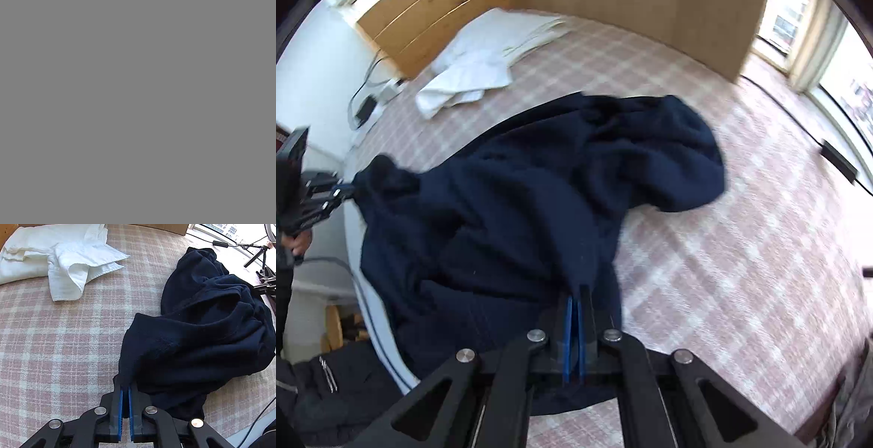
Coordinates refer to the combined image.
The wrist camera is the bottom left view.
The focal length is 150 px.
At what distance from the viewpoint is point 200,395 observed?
15.1 cm

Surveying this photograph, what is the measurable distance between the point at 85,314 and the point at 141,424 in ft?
0.503

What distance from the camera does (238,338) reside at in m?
0.140

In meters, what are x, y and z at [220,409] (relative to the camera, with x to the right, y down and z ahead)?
(0.128, 0.108, 0.179)

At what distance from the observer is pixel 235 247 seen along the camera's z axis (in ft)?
1.643

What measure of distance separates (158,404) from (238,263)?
1.822 feet

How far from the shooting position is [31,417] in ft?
0.369

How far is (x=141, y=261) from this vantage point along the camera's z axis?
0.258 meters

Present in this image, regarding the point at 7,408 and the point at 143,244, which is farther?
the point at 143,244

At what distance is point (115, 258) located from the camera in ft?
0.729

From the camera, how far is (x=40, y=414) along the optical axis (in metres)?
0.117

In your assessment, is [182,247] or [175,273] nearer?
[175,273]

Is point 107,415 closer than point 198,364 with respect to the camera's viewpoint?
Yes

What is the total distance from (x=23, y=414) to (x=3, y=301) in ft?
0.580

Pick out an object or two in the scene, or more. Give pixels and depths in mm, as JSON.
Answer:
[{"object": "navy sweatshirt", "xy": [200, 332], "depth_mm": 135}, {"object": "bed", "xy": [32, 352], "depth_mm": 142}]

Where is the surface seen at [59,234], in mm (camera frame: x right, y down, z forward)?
(-153, -210, 213)

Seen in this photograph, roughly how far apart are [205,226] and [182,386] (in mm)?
668

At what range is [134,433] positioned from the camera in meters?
0.059
